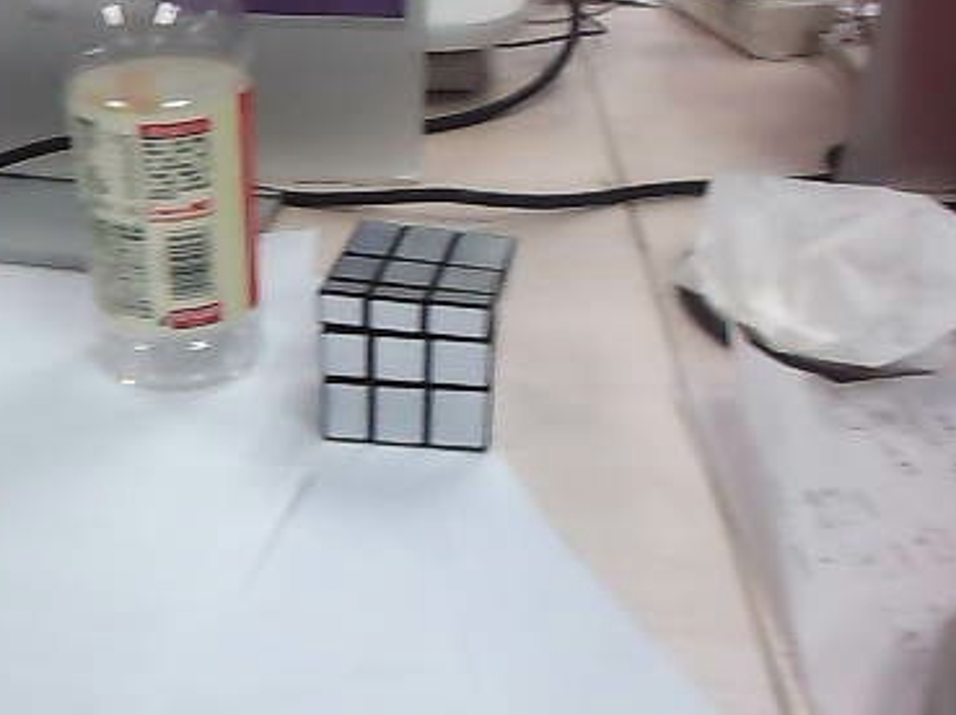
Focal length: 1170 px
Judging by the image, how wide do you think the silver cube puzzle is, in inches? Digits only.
2.2
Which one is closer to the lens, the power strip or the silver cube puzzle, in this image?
silver cube puzzle
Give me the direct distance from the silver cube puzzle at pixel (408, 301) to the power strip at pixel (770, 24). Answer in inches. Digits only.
20.2
